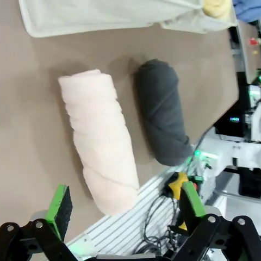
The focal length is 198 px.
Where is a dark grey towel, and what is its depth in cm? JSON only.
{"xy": [162, 111], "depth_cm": 34.5}
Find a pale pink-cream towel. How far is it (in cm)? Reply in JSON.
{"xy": [98, 139], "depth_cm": 25.1}
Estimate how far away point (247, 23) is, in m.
1.500
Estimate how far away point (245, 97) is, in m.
1.537
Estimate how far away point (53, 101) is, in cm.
26.9
